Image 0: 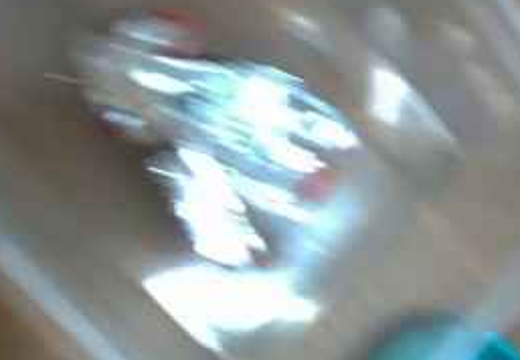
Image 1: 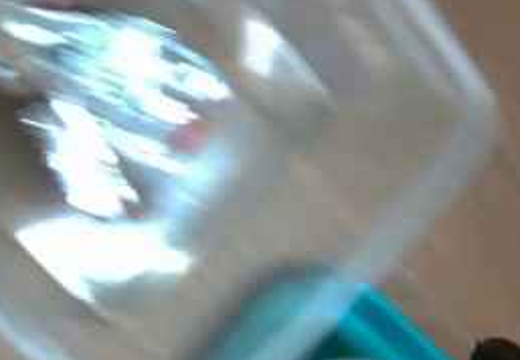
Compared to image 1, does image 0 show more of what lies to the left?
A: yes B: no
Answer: A: yes
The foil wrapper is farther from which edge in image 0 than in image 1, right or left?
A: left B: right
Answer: A: left
